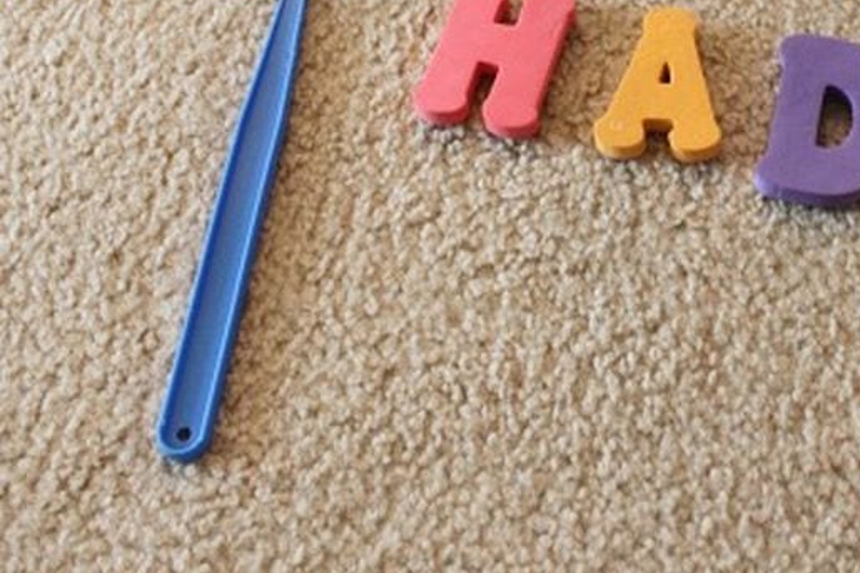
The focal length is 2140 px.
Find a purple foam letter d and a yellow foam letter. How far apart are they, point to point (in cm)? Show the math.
Purple foam letter d: at (804, 117), depth ≈ 83.4 cm
Yellow foam letter: at (662, 94), depth ≈ 84.3 cm
Gap across the image ≈ 5.6 cm
Depth gap = 84.3 - 83.4 = 0.9 cm
Distance = √(gap across the image² + depth gap²) = √(5.6² + 0.9²) = 5.7 cm
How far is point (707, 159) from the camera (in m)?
0.835
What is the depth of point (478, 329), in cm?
79.9
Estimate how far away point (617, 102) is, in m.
0.842
